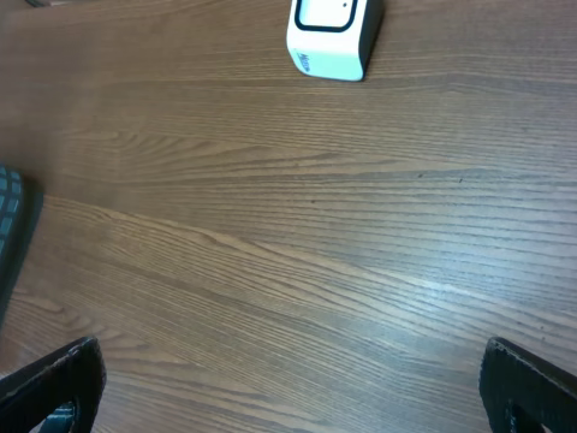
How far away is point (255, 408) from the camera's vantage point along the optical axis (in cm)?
43.5

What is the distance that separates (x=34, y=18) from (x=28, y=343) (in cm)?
66.4

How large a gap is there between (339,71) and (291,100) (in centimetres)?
7.3

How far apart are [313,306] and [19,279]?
1.734 ft

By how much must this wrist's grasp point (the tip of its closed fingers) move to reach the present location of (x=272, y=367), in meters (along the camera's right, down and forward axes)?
(-0.018, 0.135, 0.342)

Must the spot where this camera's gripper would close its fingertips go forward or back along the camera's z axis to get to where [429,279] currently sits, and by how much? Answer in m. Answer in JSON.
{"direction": "forward", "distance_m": 0.292}

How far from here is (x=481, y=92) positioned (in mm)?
403

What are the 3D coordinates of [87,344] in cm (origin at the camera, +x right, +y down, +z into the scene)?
(-4.6, 2.9, 8.9)

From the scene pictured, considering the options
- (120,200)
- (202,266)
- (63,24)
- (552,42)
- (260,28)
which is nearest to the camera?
(552,42)

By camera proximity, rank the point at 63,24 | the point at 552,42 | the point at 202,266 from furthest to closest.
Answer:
the point at 63,24 → the point at 202,266 → the point at 552,42

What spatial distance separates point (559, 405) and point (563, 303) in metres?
0.334

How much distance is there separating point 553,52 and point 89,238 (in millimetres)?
644

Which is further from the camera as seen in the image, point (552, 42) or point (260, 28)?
point (260, 28)

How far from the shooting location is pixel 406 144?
42.4 cm

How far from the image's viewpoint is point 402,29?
0.455m

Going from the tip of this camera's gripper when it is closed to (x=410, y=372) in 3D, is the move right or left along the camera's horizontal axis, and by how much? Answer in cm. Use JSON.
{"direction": "right", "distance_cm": 11.8}

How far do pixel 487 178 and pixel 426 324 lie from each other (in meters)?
0.156

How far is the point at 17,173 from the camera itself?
2.082ft

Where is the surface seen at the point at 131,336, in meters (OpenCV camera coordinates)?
(-0.213, 0.163, 0.529)

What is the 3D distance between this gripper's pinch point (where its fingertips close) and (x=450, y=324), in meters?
0.324

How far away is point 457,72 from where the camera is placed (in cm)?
41.8

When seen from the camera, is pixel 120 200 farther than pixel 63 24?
No

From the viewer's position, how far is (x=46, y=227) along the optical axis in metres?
0.652

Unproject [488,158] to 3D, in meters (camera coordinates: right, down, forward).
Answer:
(0.200, -0.058, 0.387)

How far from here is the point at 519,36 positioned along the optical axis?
15.68 inches

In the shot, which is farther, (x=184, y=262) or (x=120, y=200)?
(x=120, y=200)

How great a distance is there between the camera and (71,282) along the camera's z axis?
1.968 ft
